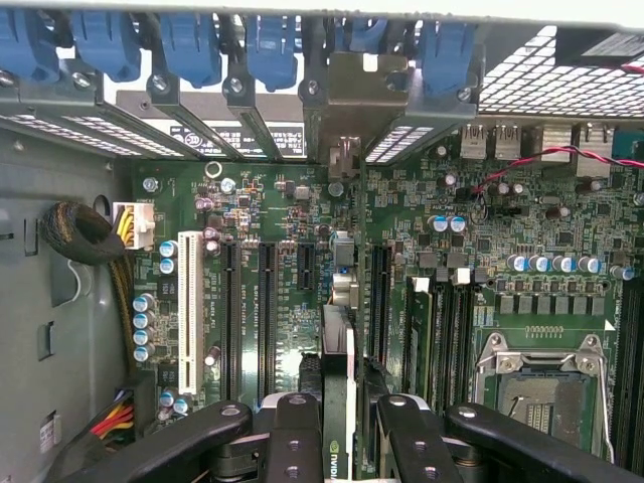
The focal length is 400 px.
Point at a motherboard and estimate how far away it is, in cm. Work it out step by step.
Location: (484, 301)
Opposite edges: (136, 265), (621, 303)
Apparent size = sqrt((621 - 136)^2 + (303 - 265)^2) = 486 px
Physical size: about 27.3 cm
Distance from the camera = focal length * physical size / apparent size = 400 * 27.3 / 486 = 22.5 cm
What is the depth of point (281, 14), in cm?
6.6
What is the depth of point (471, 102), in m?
0.107
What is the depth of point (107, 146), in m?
0.171
